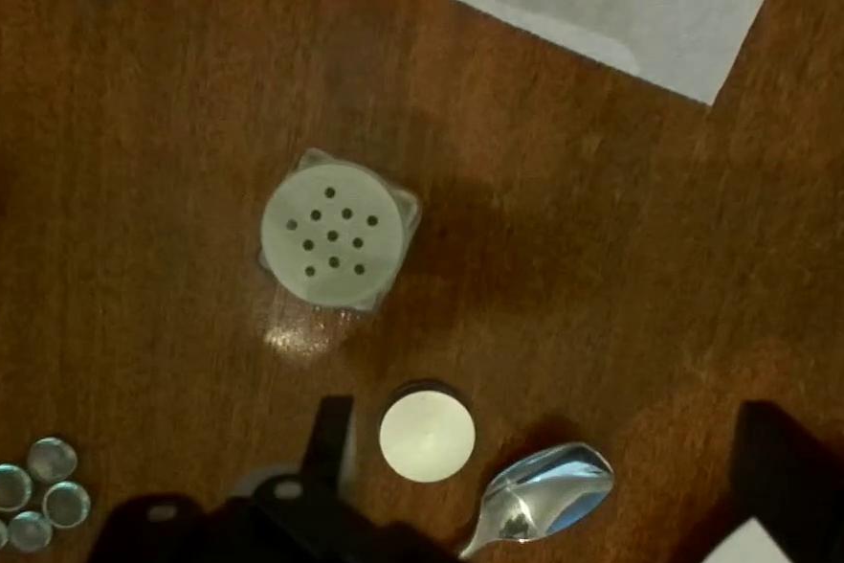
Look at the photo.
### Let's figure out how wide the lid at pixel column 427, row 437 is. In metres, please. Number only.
0.042

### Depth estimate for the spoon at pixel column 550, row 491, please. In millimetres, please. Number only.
299

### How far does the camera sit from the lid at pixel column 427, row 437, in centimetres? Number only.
30.3

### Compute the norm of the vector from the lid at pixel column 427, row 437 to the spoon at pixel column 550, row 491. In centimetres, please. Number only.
5.7

